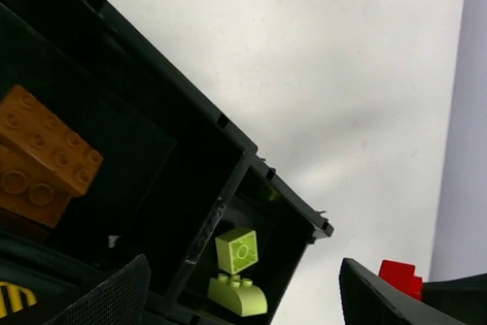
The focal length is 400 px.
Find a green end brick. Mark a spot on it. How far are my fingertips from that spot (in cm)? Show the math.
Where the fingertips would meet: pixel (242, 262), depth ≈ 14.9 cm
Green end brick: pixel (237, 245), depth ≈ 35.8 cm
Ahead = object depth − fingertip depth = 35.8 − 14.9 = 20.9 cm
Right of the fingertips ≈ -1.3 cm
Down from the fingertips ≈ 1.0 cm
Total distance = √(ahead² + right² + down²) = √(20.9² + (-1.3)² + 1.0²) = 21.0 cm
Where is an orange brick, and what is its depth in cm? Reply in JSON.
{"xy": [20, 123], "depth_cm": 21.2}
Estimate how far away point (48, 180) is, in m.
0.232
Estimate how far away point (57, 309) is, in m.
0.092
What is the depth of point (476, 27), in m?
0.641
